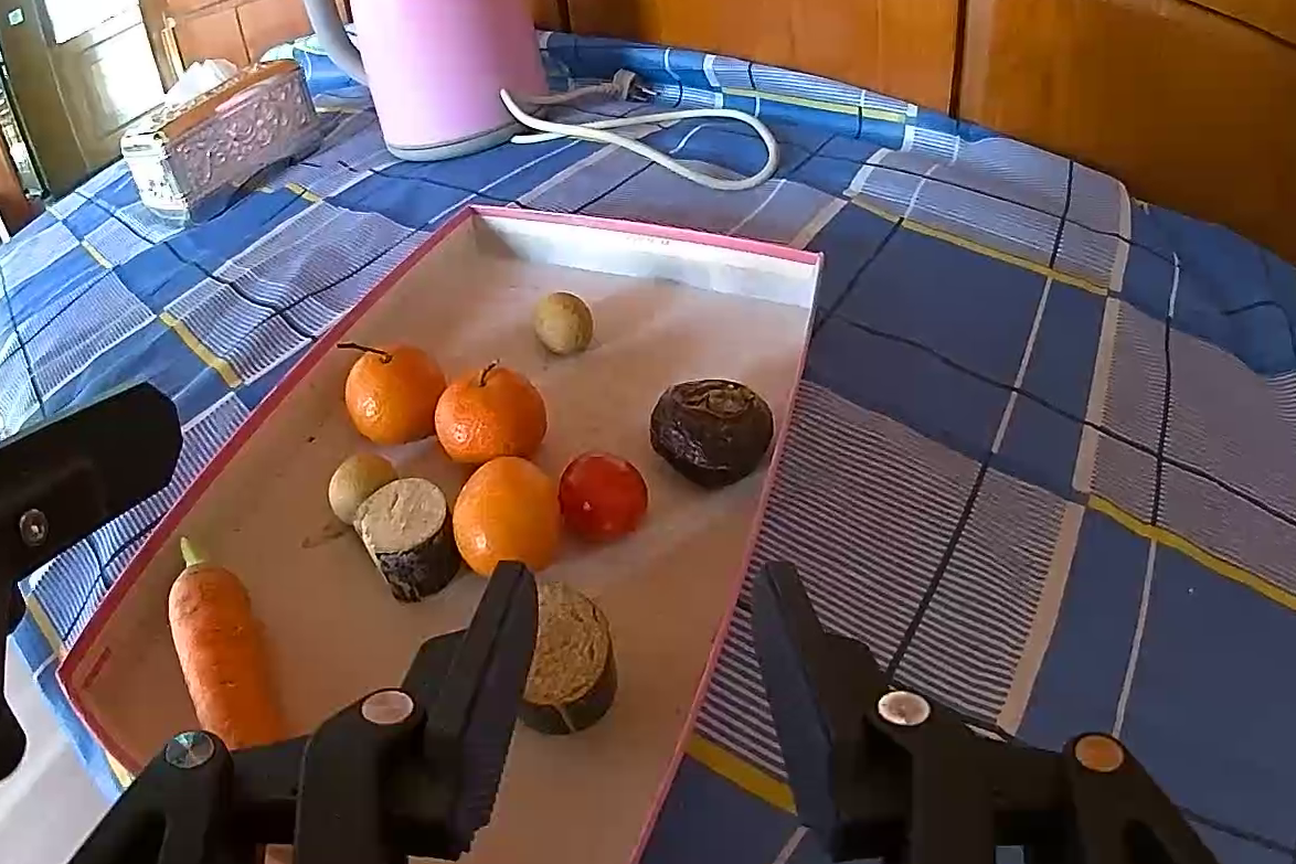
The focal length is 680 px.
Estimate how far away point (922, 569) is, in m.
0.21
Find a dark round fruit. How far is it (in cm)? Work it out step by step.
Location: (710, 426)
Opposite edges: (650, 433), (773, 433)
Size in pixels = 773 - 650 = 123 px
True size ≈ 4.2 cm
Depth = focal length · true size / size in pixels = 680 · 4.2 / 123 = 23.2 cm
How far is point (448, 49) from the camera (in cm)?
44.2
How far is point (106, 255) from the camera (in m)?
0.48
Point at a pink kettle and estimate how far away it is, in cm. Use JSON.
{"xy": [439, 8], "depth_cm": 42.2}
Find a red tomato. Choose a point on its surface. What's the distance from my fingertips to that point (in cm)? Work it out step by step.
Where the fingertips would meet: at (648, 583), depth ≈ 12.9 cm
Red tomato: at (599, 486), depth ≈ 21.3 cm
Ahead = object depth - fingertip depth = 21.3 - 12.9 = 8.4 cm
Right of the fingertips ≈ -1.5 cm
Down from the fingertips ≈ -0.8 cm
Straight-line distance = √(ahead² + right² + down²) = √(8.4² + (-1.5)² + (-0.8)²) = 8.6 cm
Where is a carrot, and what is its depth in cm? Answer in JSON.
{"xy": [219, 640], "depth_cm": 16.3}
